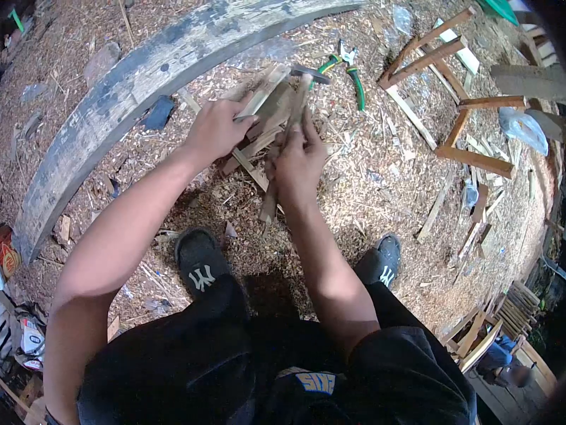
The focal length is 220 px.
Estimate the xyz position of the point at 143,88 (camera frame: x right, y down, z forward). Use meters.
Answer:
(-0.228, -0.211, 0.264)

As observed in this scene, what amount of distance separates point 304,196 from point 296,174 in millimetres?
31

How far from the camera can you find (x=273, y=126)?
0.371m

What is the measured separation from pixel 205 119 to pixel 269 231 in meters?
0.270

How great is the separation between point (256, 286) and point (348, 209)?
0.927 ft

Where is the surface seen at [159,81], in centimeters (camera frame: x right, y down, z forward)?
(-19.9, -21.9, 26.8)

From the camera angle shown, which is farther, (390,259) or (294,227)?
(390,259)

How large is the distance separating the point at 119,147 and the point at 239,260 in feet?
1.205

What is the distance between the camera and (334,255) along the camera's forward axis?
30.1 centimetres

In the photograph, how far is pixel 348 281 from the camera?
30.2cm

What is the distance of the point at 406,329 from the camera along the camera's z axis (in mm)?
267

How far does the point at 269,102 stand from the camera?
35.2 centimetres

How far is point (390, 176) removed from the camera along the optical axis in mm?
459

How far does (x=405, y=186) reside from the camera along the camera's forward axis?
47.6 centimetres

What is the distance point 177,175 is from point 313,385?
0.982 feet

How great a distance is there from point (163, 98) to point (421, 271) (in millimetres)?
836

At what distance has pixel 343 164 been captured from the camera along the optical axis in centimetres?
43.2

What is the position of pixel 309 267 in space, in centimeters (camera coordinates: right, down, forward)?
(3.9, 8.0, 31.1)

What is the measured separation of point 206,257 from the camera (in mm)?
445
